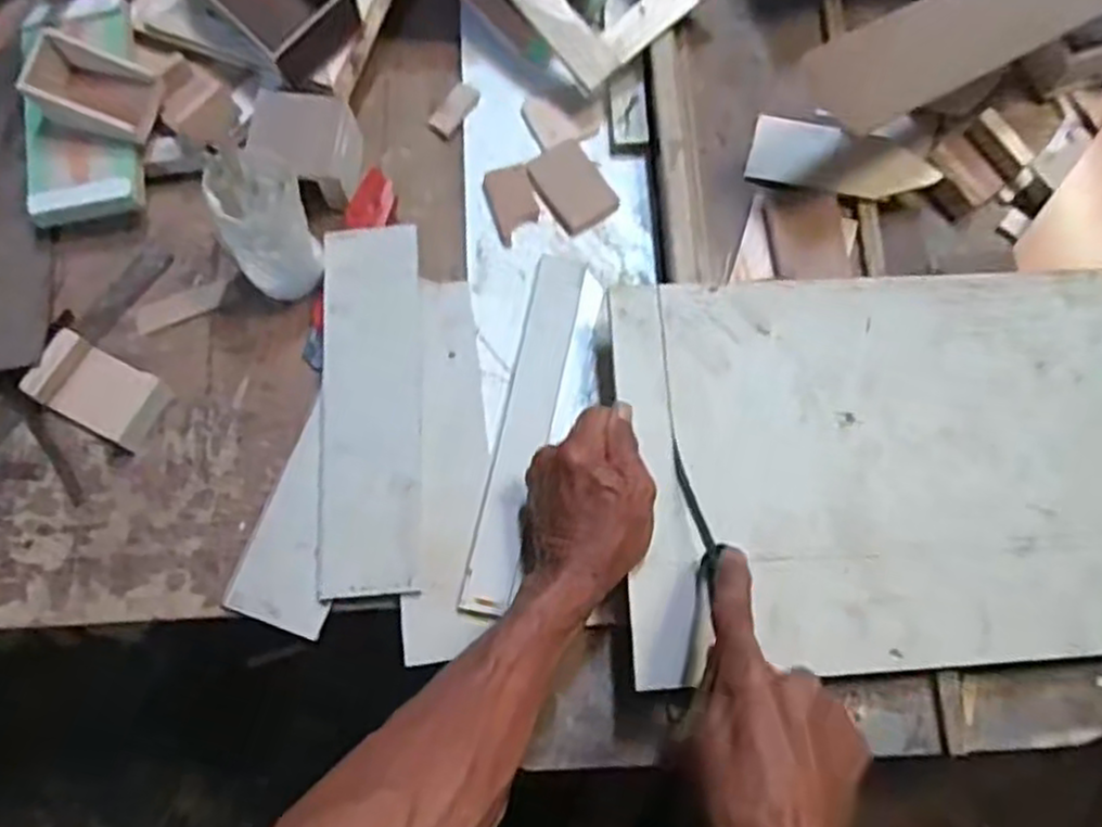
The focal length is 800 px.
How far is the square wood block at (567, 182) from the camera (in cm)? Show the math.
Edges: (546, 149), (597, 225)
Physical span ≈ 6.8 cm
Span in pixels = √((597 - 546)² + (225 - 149)²) = 92 px
Distance = focal length · physical span / span in pixels = 800 · 6.8 / 92 = 59.1 cm
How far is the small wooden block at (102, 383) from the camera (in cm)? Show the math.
Edges: (40, 358), (156, 422)
Physical span ≈ 9.1 cm
Span in pixels = √((156 - 40)² + (422 - 358)²) = 132 px
Distance = focal length · physical span / span in pixels = 800 · 9.1 / 132 = 55.2 cm
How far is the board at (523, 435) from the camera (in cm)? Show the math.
Edges: (566, 255), (482, 617)
Physical span ≈ 25.6 cm
Span in pixels = √((566 - 482)² + (617 - 255)²) = 372 px
Distance = focal length · physical span / span in pixels = 800 · 25.6 / 372 = 55.1 cm
